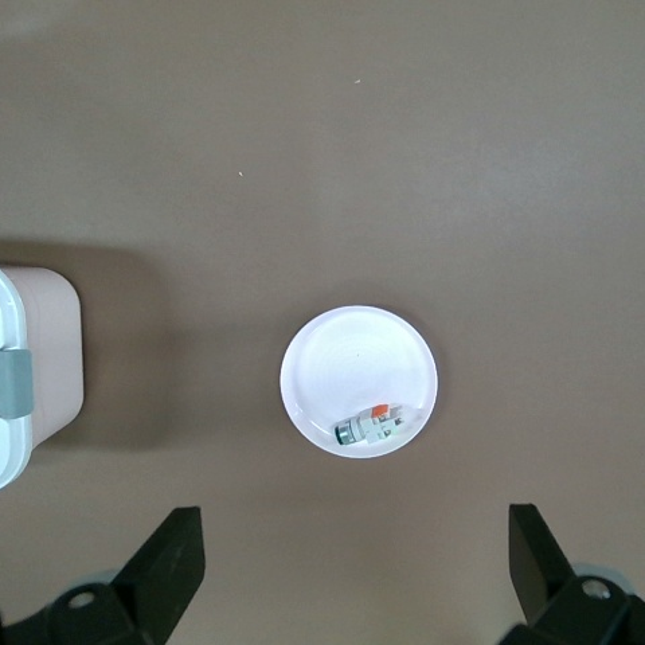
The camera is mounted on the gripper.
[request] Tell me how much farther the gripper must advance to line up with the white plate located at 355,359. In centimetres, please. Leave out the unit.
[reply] 44.7
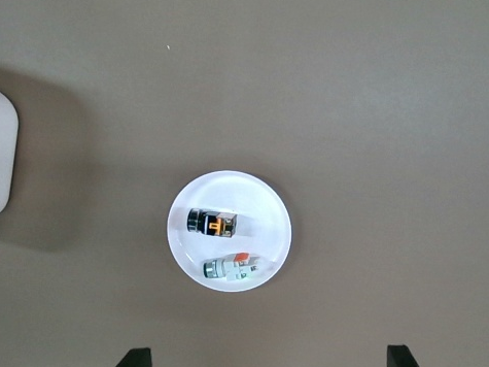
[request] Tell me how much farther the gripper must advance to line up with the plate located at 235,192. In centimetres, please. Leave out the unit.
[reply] 42.6
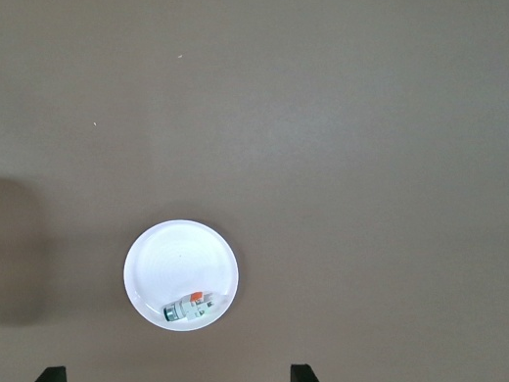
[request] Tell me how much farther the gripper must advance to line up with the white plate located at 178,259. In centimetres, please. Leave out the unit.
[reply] 44.7
